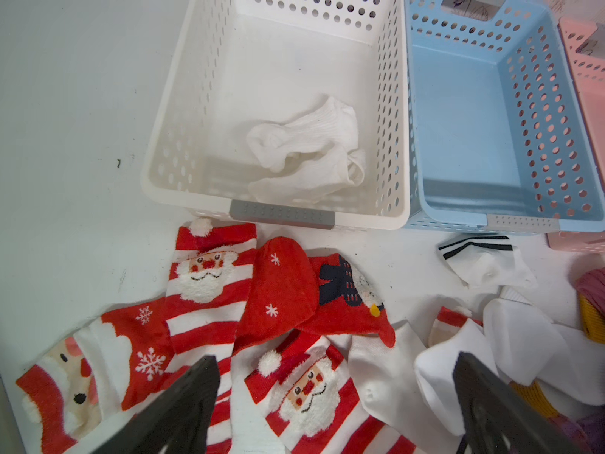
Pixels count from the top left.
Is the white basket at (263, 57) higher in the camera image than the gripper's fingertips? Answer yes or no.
yes
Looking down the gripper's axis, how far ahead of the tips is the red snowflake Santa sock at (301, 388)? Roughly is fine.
roughly 8 cm
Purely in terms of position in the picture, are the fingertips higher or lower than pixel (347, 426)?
higher
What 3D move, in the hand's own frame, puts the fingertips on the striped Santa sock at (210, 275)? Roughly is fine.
11 cm to the left, 5 cm down, 12 cm forward
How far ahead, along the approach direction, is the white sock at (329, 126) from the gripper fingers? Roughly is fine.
roughly 23 cm
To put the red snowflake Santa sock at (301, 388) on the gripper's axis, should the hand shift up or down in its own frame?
down
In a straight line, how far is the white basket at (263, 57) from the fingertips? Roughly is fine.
roughly 35 cm
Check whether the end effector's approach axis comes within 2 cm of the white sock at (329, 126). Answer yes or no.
no
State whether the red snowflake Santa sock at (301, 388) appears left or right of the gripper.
left
